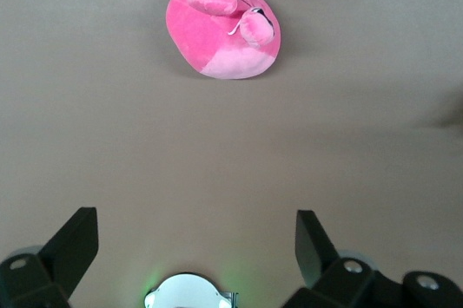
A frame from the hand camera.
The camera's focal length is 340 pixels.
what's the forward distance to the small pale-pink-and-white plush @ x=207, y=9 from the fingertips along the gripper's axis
27.1 cm.
